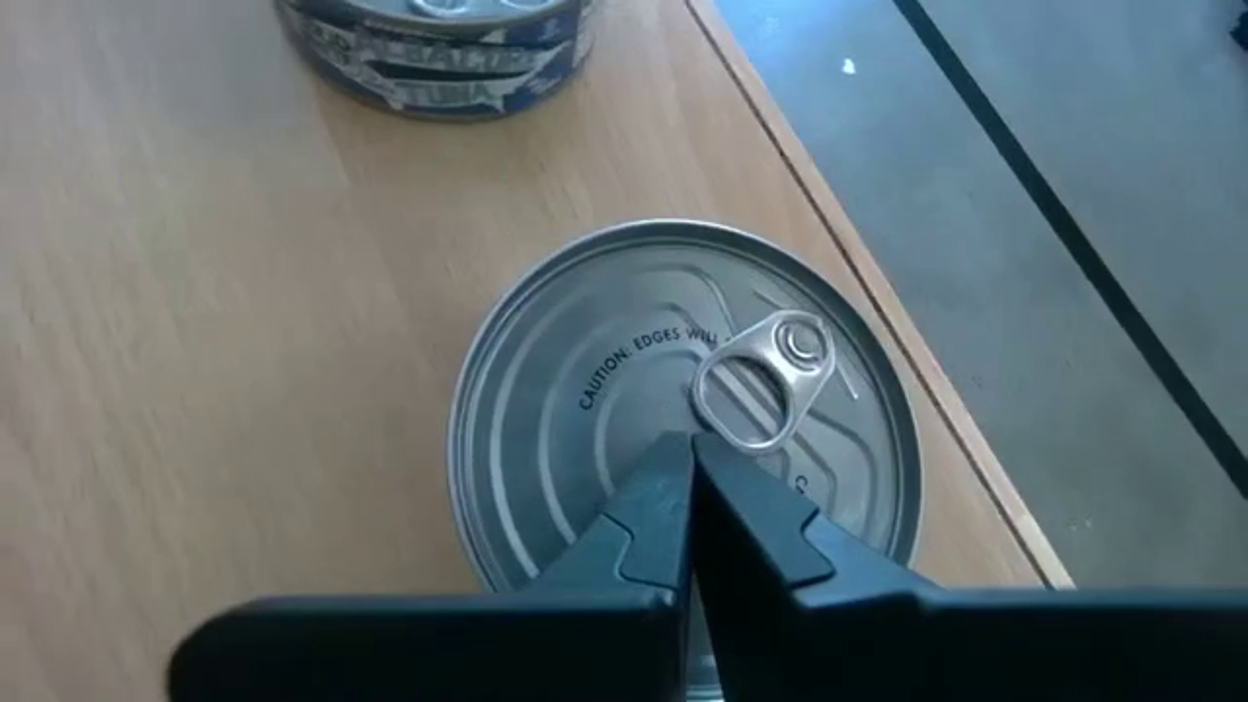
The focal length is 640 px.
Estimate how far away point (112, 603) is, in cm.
10.9
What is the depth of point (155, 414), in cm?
11.9
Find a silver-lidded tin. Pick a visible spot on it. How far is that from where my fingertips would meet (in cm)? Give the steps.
Where the fingertips would meet: at (700, 461), depth ~ 10.9 cm
Silver-lidded tin: at (453, 59), depth ~ 14.4 cm
Ahead = object depth - fingertip depth = 14.4 - 10.9 = 3.5 cm
Right of the fingertips ~ -5.3 cm
Down from the fingertips ~ -8.5 cm
Straight-line distance = sqrt(ahead**2 + right**2 + down**2) = sqrt(3.5**2 + (-5.3)**2 + (-8.5)**2) = 10.6 cm
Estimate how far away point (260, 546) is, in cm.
11.6
